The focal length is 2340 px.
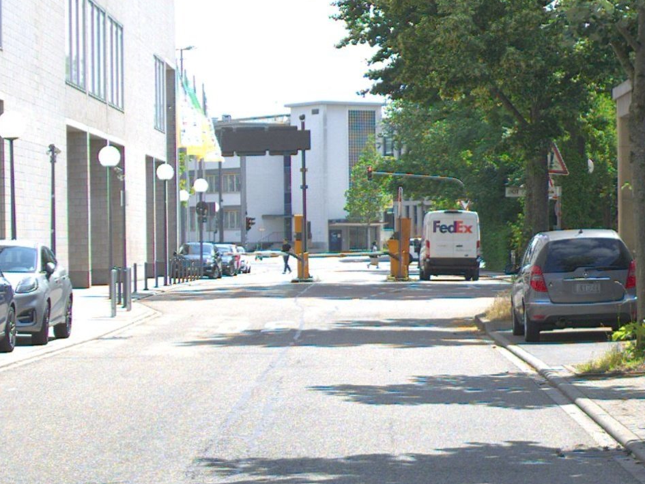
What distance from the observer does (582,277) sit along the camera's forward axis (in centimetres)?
3321

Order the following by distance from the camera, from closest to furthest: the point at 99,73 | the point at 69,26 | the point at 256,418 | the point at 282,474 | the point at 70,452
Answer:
the point at 282,474, the point at 70,452, the point at 256,418, the point at 69,26, the point at 99,73

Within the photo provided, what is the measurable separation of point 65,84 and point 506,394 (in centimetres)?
4084

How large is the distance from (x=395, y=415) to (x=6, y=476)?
530 cm

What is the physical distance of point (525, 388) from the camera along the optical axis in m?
23.7

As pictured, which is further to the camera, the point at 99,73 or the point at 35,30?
the point at 99,73

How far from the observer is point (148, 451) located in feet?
56.1

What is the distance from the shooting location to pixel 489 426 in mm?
19010

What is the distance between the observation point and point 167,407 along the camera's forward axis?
21.3 metres

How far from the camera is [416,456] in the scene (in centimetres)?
1664

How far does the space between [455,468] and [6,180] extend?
4071 centimetres

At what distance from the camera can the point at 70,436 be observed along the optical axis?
60.5 feet

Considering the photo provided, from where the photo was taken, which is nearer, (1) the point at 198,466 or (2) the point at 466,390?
(1) the point at 198,466

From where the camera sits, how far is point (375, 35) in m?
79.0

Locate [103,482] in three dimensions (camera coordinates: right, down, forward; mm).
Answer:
(-1403, 1534, 15045)

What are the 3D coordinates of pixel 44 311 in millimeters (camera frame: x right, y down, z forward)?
(-4052, 1013, 34275)

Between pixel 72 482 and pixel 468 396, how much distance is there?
25.5 feet

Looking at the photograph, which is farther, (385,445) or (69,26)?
(69,26)

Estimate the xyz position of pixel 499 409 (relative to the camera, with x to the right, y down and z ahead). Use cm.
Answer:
(157, 147, 2058)

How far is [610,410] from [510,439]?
2.71 m

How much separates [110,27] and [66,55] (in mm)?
9586

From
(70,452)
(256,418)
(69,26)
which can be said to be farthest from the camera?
(69,26)

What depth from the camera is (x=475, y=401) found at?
21.9 meters
